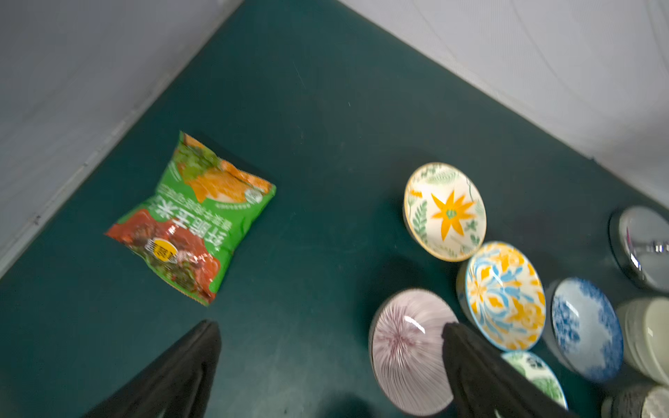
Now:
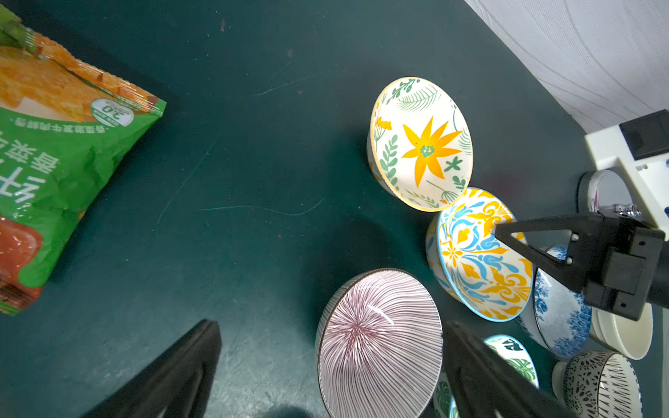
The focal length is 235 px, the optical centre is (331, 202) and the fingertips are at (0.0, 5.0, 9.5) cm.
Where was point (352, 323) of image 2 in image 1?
[394, 333]
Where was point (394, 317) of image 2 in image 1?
[426, 331]
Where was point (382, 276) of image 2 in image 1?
[414, 295]
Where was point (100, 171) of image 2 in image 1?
[244, 228]
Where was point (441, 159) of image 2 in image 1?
[462, 220]
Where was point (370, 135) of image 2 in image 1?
[404, 201]
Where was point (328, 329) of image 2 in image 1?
[376, 335]
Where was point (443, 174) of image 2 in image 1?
[463, 232]
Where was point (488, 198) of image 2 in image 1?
[503, 247]
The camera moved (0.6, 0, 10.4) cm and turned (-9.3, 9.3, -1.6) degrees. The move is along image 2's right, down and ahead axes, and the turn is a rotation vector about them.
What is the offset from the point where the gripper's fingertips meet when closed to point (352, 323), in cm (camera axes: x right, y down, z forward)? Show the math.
In image 1: (394, 333)
Lens distortion: small, but non-square pixels can throw off triangulation
Depth by eye ≈ 21.4 cm
Right of the camera ≈ 2.0 cm
Down from the camera ≈ 10.3 cm
From the fingertips = (right, down, depth) − fingertips = (2.0, 10.3, 21.4) − (0.0, 5.0, 9.5) = (2.0, 5.3, 11.9) cm
Between the fingers? no
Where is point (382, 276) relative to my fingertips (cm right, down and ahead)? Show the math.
In image 1: (414, 295)
Lens distortion: small, but non-square pixels can throw off triangulation
Depth by eye ≈ 19.3 cm
Right of the camera ≈ 4.3 cm
Down from the camera ≈ 5.6 cm
From the fingertips = (right, down, depth) − fingertips = (4.3, 5.6, 19.3) − (0.0, 5.0, 9.5) = (4.3, 0.6, 9.8) cm
Between the fingers? no
